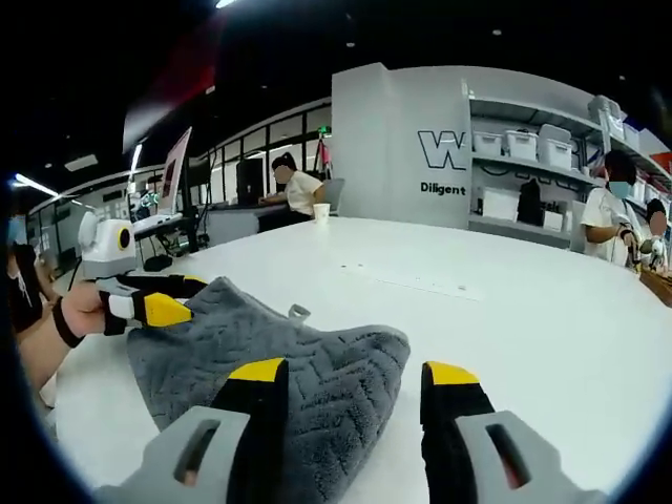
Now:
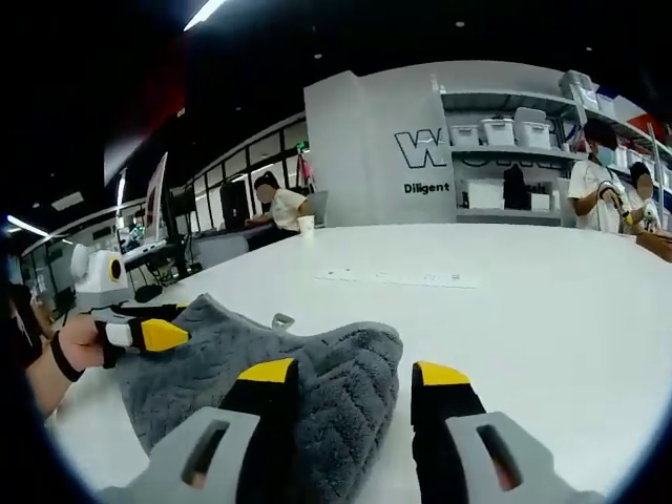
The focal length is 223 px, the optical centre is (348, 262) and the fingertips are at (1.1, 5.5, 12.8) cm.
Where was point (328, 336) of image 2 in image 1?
[345, 334]
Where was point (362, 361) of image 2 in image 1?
[376, 360]
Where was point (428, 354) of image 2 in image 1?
[432, 359]
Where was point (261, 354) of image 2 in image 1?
[280, 344]
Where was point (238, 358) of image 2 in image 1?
[258, 346]
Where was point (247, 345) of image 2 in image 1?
[266, 334]
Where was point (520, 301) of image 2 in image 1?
[520, 320]
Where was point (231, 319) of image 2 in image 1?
[248, 305]
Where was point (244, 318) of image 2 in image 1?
[261, 305]
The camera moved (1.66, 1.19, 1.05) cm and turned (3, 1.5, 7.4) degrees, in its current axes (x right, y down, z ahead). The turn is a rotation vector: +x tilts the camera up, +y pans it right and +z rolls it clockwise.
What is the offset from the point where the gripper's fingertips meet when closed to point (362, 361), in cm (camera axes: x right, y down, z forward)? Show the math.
Match in image 1: (376, 360)
Lens distortion: too large to triangulate
Estimated depth ≈ 10.7 cm
Right of the camera ≈ 0.7 cm
Down from the camera ≈ 5.1 cm
Offset = (right, down, depth) − fingertips = (0.7, 5.1, 10.7) − (1.1, 5.5, 12.8) = (-0.4, -0.4, -2.1) cm
Between the fingers? yes
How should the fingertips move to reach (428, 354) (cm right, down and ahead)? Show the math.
Match in image 1: (432, 359)
Lens distortion: too large to triangulate
Estimated depth ≈ 17.8 cm
Right of the camera ≈ 7.2 cm
Down from the camera ≈ 8.3 cm
Offset = (right, down, depth) − fingertips = (7.2, 8.3, 17.8) − (1.1, 5.5, 12.8) = (6.1, 2.8, 5.0) cm
Between the fingers? no
